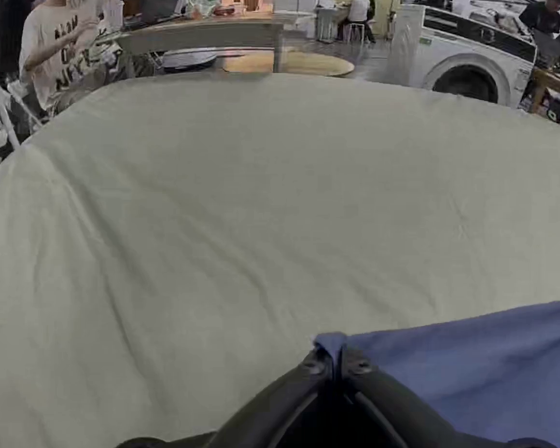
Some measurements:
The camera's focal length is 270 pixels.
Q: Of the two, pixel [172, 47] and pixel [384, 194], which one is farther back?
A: Pixel [172, 47].
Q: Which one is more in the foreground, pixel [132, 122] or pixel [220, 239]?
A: Pixel [220, 239].
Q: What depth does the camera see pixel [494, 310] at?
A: Roughly 18.9 centimetres.
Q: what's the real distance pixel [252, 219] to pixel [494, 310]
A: Roughly 25.7 centimetres.
